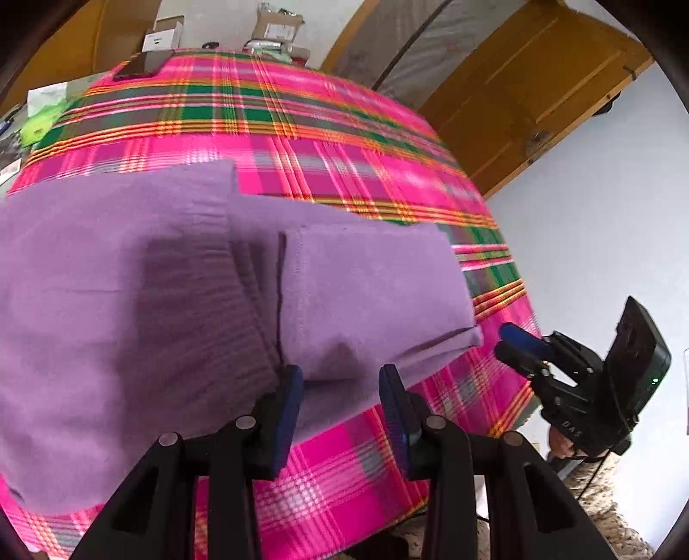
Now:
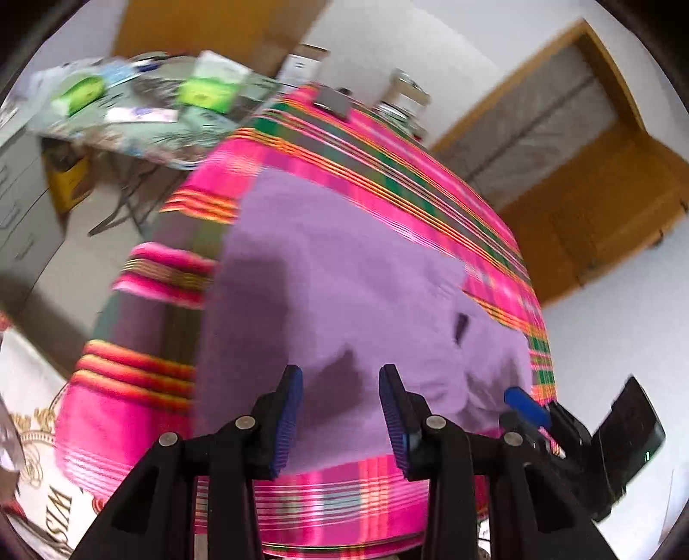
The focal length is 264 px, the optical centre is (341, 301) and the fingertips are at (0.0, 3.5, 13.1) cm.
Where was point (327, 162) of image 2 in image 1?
[106, 132]
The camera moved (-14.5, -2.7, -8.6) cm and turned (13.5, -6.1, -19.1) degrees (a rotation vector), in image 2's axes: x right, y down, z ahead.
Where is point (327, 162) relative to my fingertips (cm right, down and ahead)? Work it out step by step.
In image 1: (106, 132)
Lens distortion: too large to triangulate
Depth by eye ≈ 29.9 cm
Right of the camera ≈ -1.7 cm
Down from the camera ≈ -17.5 cm
Offset = (right, down, depth) − fingertips = (-1.7, -17.5, 29.9) − (0.0, 3.5, 13.1) = (-1.7, -21.0, 16.8) cm
If I closed now, would that point be between the fingertips? no
